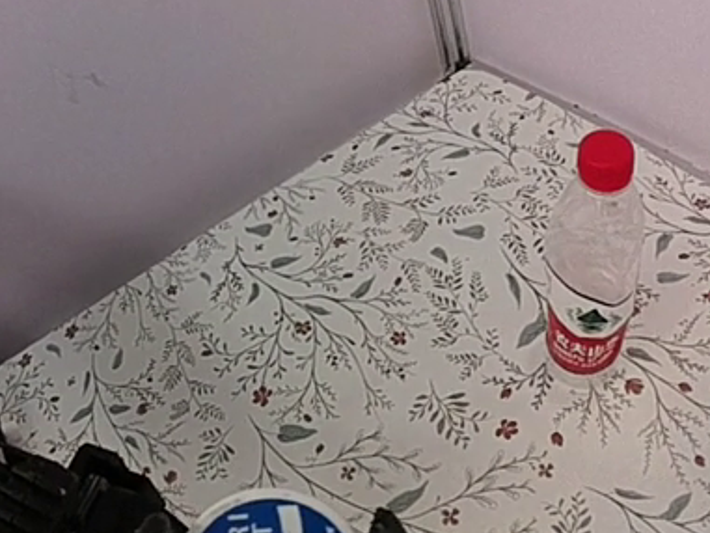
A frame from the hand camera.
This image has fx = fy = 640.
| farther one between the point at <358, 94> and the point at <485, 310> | The point at <358, 94>. |
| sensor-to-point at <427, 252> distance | 602 mm. |
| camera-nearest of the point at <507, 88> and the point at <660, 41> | The point at <660, 41>. |
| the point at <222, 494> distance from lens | 478 mm. |
